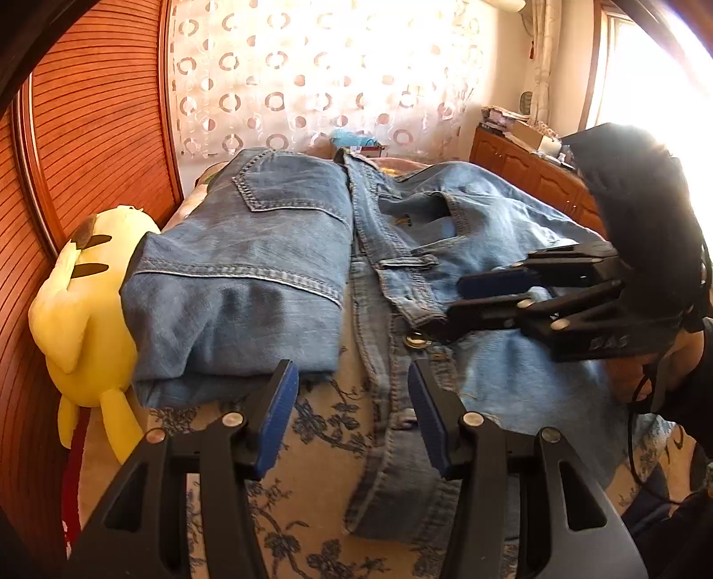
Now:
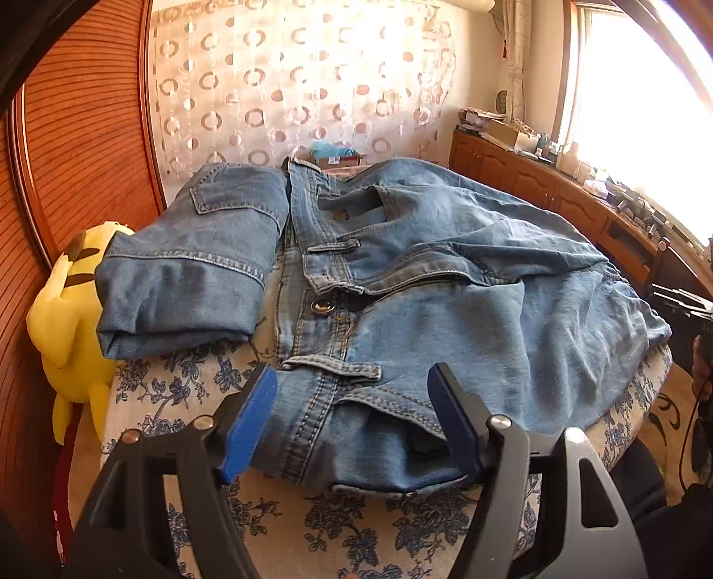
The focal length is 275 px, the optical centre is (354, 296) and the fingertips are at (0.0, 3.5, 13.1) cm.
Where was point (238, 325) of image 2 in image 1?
[325, 365]
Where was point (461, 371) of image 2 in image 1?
[555, 414]
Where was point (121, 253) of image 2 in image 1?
[160, 269]
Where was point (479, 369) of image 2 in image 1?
[568, 411]
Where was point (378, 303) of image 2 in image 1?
[473, 338]
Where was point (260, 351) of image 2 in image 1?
[344, 391]
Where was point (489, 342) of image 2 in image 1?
[574, 380]
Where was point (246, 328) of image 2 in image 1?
[332, 368]
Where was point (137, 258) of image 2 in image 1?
[185, 276]
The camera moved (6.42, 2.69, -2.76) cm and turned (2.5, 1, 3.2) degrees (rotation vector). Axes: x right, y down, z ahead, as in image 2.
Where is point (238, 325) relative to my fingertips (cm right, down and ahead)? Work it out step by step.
Match in image 1: (325, 365)
Lens distortion: too large to triangulate
Depth by eye ~ 18.1 cm
Right of the camera ~ -8.2 cm
Down from the camera ~ 2.1 cm
Offset = (right, down, depth) - fingertips = (-8.2, 2.1, 18.1) - (0.0, 3.5, 13.1) = (-8.2, -1.4, 5.0) cm
Between the fingers? no
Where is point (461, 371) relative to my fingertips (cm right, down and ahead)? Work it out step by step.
Match in image 1: (555, 414)
Lens distortion: too large to triangulate
Depth by eye ~ 14.7 cm
Right of the camera ~ 6.2 cm
Down from the camera ~ 4.4 cm
Offset = (right, down, depth) - fingertips = (6.2, 4.4, 14.7) - (0.0, 3.5, 13.1) = (6.2, 0.9, 1.6) cm
Between the fingers? no
